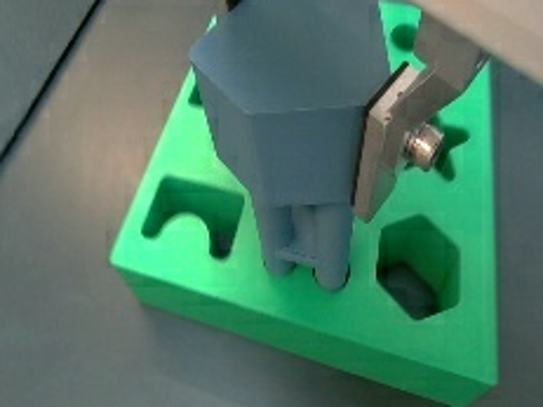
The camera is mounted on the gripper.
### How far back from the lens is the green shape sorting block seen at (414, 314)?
~0.253 meters

